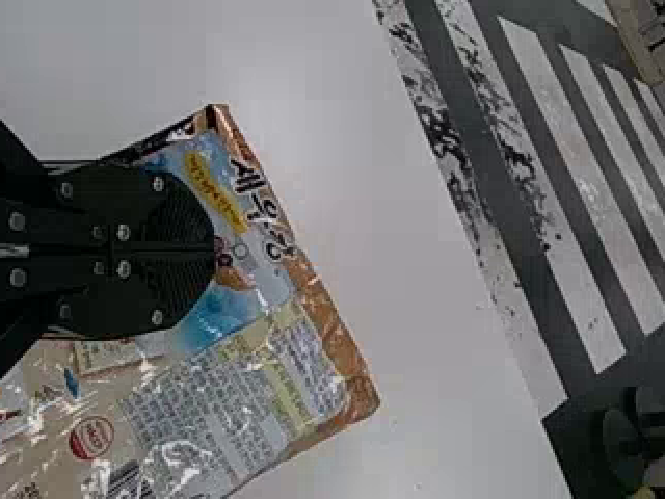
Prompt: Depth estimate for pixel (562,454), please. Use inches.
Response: 65.7 inches

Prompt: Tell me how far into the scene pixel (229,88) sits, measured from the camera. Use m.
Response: 0.388 meters

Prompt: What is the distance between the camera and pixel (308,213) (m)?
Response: 0.385 meters

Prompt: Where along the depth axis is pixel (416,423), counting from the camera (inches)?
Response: 14.4 inches

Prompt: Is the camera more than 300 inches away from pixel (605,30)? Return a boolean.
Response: false

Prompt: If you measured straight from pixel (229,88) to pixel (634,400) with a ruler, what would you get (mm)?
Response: 2473 millimeters

